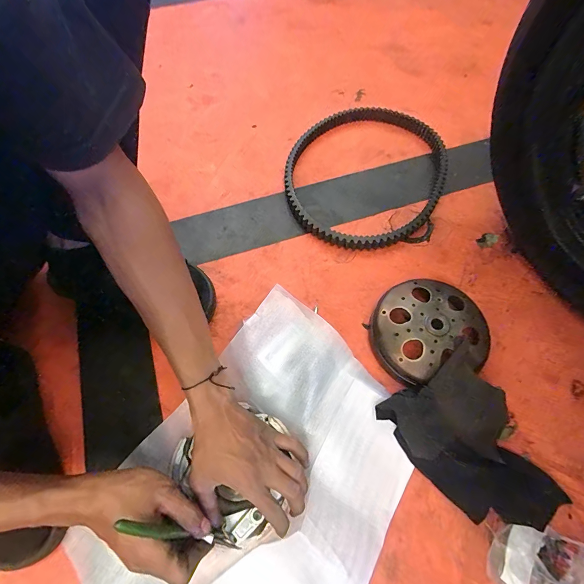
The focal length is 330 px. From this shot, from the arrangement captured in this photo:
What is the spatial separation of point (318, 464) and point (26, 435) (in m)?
0.361

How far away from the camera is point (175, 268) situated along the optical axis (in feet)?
1.032

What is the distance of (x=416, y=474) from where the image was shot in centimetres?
40.2

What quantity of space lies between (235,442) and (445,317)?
0.309 meters

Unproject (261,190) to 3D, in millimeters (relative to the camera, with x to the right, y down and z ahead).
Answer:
(-56, -189, 604)

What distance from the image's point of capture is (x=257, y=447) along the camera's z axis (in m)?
0.349

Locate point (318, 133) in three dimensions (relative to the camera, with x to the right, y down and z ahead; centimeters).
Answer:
(5.4, -32.5, 67.0)

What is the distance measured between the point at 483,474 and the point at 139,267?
425 millimetres

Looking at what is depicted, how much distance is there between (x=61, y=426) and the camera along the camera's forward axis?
42.5 cm

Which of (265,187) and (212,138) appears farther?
(212,138)

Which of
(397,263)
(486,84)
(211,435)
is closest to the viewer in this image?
(211,435)

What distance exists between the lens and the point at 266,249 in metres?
0.547

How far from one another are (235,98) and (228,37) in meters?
0.298

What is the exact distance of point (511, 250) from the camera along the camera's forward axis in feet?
1.785

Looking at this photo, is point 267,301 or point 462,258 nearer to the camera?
point 267,301

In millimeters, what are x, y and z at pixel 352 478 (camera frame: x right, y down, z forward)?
(71, 218, 381)

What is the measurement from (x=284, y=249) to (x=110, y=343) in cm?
30.0

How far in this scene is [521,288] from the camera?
1.676 ft

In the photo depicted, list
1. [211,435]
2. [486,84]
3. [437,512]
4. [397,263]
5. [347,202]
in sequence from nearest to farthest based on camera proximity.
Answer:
1. [211,435]
2. [437,512]
3. [397,263]
4. [347,202]
5. [486,84]

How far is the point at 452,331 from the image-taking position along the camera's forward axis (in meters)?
0.433

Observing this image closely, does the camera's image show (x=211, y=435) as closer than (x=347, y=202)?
Yes

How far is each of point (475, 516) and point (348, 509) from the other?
146 millimetres

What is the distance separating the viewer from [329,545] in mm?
325
